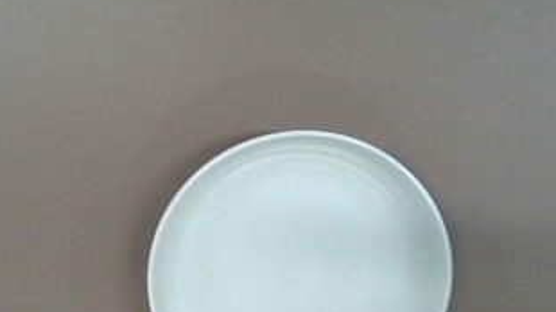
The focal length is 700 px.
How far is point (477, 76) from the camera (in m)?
0.442
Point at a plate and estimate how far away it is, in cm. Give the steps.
Location: (302, 250)
Edges: (147, 275), (451, 275)
Apparent span = 451 − 147 = 304 px
Actual span ≈ 19.8 cm
Depth = focal length × actual span ÷ apparent span = 700 × 19.8 ÷ 304 = 45.6 cm
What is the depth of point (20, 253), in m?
0.482
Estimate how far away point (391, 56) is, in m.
0.441
